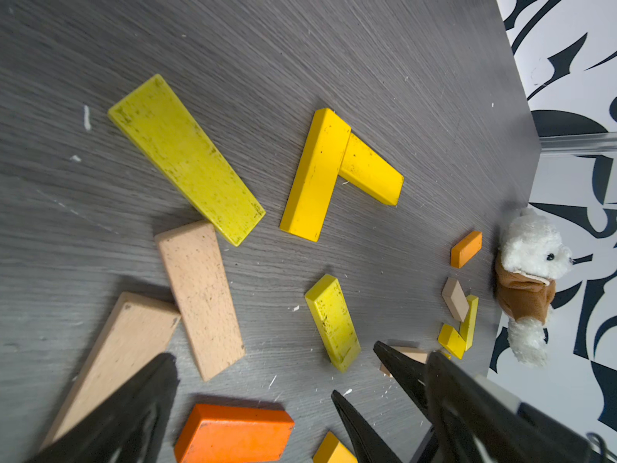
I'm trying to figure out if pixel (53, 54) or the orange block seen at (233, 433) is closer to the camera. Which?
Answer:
pixel (53, 54)
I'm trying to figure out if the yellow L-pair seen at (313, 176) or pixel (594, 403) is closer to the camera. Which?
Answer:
yellow L-pair seen at (313, 176)
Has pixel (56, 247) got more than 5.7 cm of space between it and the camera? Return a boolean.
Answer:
true
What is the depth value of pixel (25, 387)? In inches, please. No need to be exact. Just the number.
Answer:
4
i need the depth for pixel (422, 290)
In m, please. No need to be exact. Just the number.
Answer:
0.37
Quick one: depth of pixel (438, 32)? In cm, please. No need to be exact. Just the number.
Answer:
30
